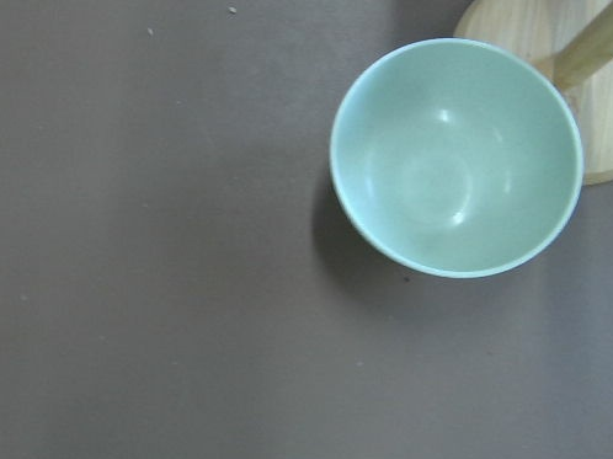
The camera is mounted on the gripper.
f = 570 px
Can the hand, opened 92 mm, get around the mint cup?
no
